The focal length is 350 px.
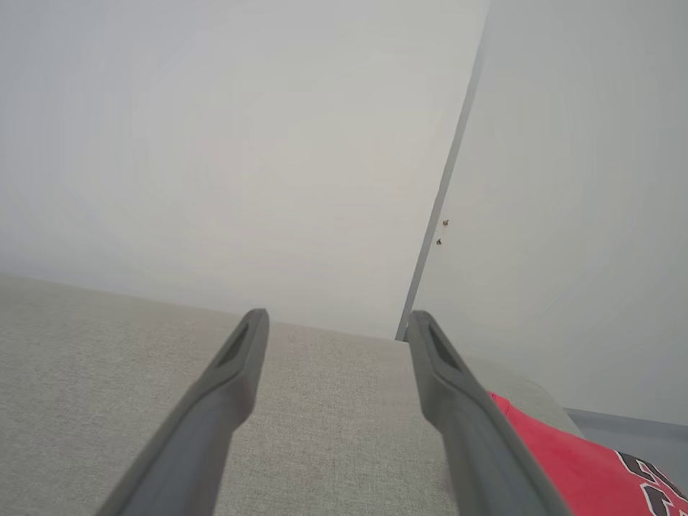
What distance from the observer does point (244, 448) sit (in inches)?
10.52

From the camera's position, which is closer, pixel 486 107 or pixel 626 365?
pixel 486 107

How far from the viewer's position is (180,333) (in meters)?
0.38

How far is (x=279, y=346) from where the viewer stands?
39.5 cm

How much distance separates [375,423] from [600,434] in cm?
81.7

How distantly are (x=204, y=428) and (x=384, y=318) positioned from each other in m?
0.61

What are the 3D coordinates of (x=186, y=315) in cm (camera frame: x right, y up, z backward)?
(-18.9, -7.0, -42.1)

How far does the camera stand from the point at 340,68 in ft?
1.65

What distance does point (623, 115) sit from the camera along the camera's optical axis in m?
0.56

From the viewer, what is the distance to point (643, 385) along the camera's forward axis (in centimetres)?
76.9

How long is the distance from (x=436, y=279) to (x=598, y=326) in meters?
0.35

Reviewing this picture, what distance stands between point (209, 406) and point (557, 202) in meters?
0.68

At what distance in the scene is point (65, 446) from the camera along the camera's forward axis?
0.24 m

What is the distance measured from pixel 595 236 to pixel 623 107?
217mm

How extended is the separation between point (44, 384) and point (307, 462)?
226mm

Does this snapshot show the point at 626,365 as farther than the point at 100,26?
Yes

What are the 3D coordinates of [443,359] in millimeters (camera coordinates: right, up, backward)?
(24, -25, -87)

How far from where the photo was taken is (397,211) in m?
0.59

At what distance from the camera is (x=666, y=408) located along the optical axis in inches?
31.37

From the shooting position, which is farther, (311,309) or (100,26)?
(311,309)

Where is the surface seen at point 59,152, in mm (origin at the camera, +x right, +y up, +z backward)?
(-456, 170, -543)
